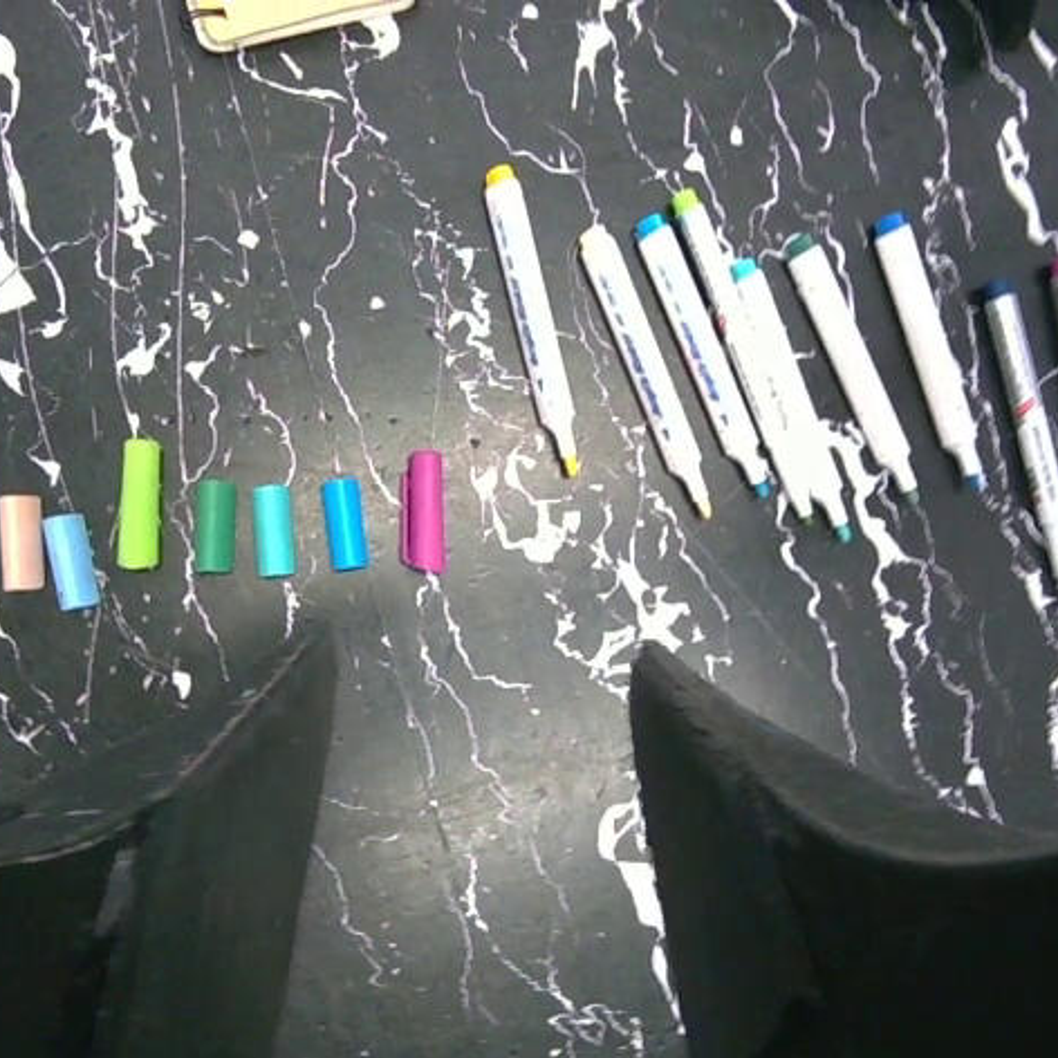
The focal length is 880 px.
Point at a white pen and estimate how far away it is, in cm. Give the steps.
Pixel: (507, 207)
Edge pixels: (496, 166), (573, 475)
Span in pixels = sqrt((573 - 496)^2 + (475 - 166)^2) = 318 px
True span ≈ 11.3 cm
Distance = focal length * true span / span in pixels = 880 * 11.3 / 318 = 31.3 cm
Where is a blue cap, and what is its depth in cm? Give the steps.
Pixel: (341, 492)
Edge pixels: (339, 478), (352, 571)
Span in pixels = sqrt((352 - 339)^2 + (571 - 478)^2) = 94 px
True span ≈ 3.2 cm
Distance = focal length * true span / span in pixels = 880 * 3.2 / 94 = 30.0 cm
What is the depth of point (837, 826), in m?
0.07
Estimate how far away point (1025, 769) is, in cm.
35.0
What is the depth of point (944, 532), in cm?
34.6
